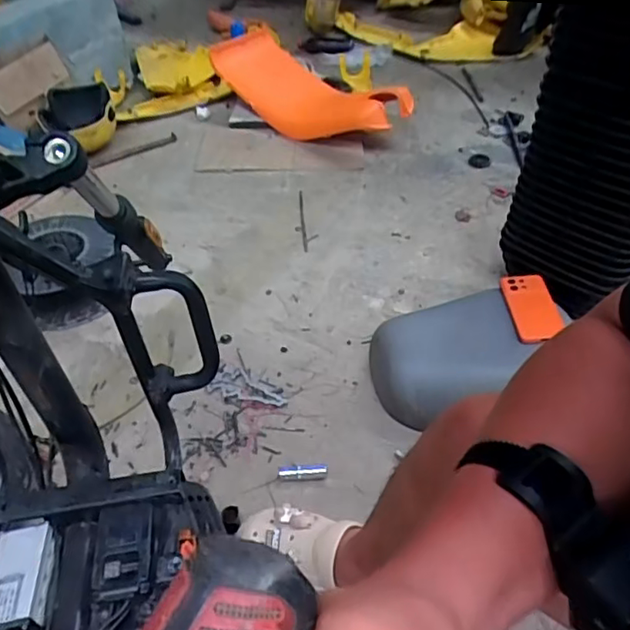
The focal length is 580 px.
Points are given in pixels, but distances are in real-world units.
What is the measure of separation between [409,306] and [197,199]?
52.6 cm

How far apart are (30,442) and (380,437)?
564 millimetres

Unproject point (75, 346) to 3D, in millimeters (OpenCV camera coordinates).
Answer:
(-457, 61, 1107)

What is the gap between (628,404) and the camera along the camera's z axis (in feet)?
1.08

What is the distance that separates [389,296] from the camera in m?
1.19

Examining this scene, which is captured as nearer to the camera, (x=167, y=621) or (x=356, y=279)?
(x=167, y=621)

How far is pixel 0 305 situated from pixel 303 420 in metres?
0.61

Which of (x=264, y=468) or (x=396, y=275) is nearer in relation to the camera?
(x=264, y=468)

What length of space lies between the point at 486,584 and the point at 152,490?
43.3 centimetres

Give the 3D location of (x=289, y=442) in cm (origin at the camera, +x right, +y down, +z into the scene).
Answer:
(-4.4, 21.8, 99.0)

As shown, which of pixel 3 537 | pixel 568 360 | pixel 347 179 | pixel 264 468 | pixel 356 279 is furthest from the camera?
pixel 347 179

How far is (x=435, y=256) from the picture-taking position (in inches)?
49.37

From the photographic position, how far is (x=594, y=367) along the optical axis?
1.123 feet

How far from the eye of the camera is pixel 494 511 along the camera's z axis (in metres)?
0.29

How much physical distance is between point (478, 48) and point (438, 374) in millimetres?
1560

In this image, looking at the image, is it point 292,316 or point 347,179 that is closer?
point 292,316

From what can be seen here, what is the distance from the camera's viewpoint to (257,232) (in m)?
1.26

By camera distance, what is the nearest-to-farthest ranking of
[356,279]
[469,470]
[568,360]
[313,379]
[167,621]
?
[167,621], [469,470], [568,360], [313,379], [356,279]

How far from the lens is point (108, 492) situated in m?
0.61

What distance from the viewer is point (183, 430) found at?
3.298ft

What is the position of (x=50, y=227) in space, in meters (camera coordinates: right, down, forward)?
(-0.521, -0.172, 1.142)

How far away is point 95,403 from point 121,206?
0.51m

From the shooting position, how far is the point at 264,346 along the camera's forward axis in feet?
3.66
